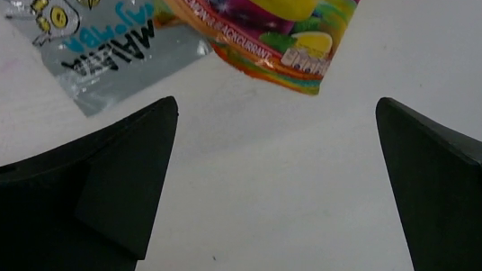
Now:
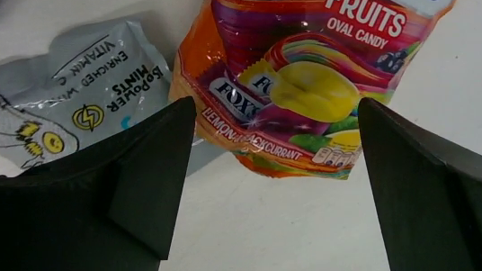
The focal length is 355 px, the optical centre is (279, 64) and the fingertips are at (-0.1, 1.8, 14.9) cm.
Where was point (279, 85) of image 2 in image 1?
out of view
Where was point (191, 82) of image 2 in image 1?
out of view
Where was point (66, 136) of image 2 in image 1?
[69, 11]
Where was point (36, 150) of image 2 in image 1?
[45, 26]
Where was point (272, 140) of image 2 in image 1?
[243, 34]
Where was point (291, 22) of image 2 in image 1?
out of view
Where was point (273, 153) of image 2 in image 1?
[245, 47]
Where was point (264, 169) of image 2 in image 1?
[239, 66]
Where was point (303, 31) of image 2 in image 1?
out of view
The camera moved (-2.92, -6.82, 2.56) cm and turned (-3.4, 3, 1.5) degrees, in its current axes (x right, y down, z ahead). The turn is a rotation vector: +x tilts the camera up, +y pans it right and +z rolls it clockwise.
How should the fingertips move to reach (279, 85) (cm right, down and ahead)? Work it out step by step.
Match in image 1: out of view, so can't triangulate
Estimated depth ≈ 15.8 cm
Right of the camera = (x − centre x) × depth ÷ focal length = (279 − 279) × 15.8 ÷ 355 = 0.0 cm
Down from the camera = (y − centre y) × depth ÷ focal length = (85 − 64) × 15.8 ÷ 355 = 0.9 cm
Offset = (right, down, depth) − fingertips = (0.0, 0.9, 15.8) − (-0.1, 1.8, 14.9) = (0.1, -0.9, 0.9) cm
Would closing now pinch that exact spot? maybe
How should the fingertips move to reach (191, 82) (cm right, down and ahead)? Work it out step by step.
Match in image 1: out of view, so can't triangulate
Estimated depth ≈ 15.5 cm
Right of the camera = (x − centre x) × depth ÷ focal length = (191 − 279) × 15.5 ÷ 355 = -3.8 cm
Down from the camera = (y − centre y) × depth ÷ focal length = (82 − 64) × 15.5 ÷ 355 = 0.8 cm
Offset = (right, down, depth) − fingertips = (-3.8, 0.8, 15.5) − (-0.1, 1.8, 14.9) = (-3.7, -1.0, 0.6) cm
Would closing now pinch that exact spot? maybe
